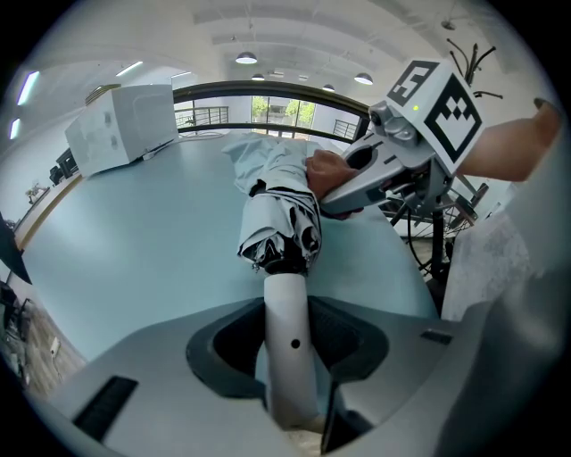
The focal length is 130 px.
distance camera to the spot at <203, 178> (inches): 9.1
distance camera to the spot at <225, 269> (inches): 4.8
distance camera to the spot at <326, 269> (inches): 5.4
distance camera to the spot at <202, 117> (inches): 122.0
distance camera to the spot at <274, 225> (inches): 3.8
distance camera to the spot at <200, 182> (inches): 8.7
